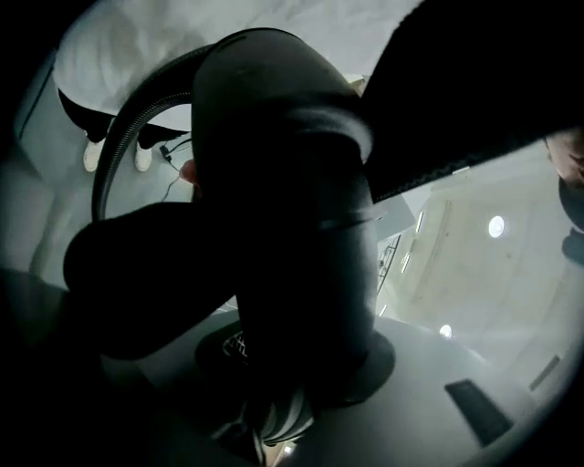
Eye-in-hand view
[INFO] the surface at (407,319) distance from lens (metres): 4.52
